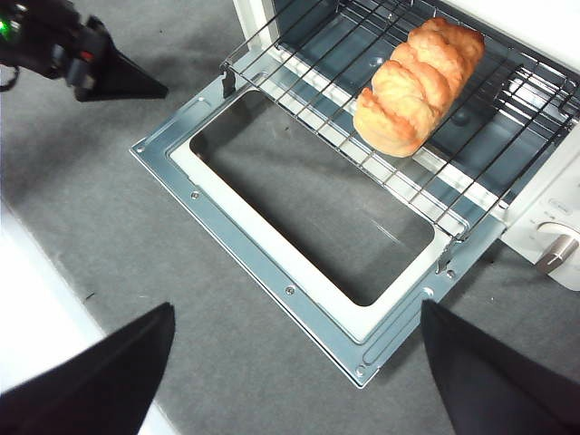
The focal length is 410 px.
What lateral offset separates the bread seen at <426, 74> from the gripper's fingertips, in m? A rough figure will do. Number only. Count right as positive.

0.09

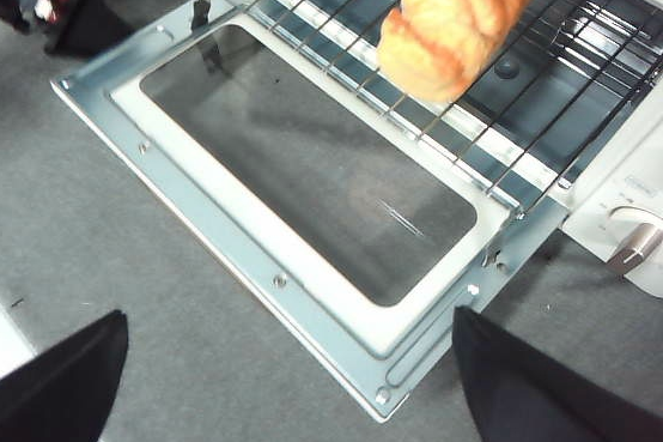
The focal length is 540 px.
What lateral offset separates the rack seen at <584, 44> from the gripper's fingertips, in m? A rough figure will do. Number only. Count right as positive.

0.20

